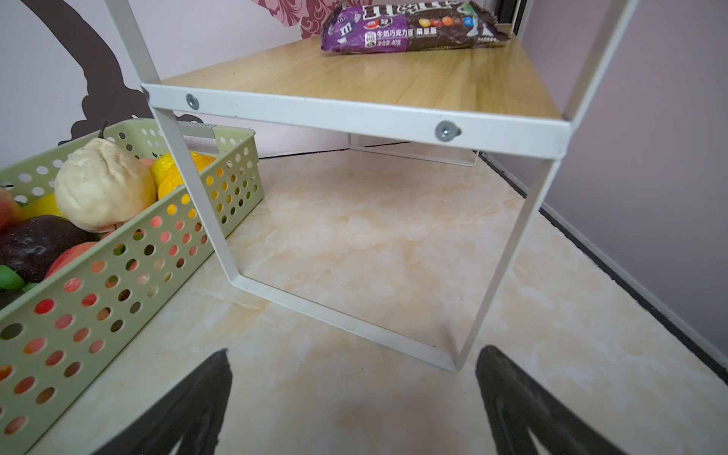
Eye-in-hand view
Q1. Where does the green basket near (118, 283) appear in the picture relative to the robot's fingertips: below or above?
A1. above

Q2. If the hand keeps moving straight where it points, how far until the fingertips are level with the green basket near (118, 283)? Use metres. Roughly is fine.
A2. approx. 0.08 metres

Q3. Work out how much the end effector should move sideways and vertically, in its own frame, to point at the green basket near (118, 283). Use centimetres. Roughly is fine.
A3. left: 17 centimetres, down: 4 centimetres

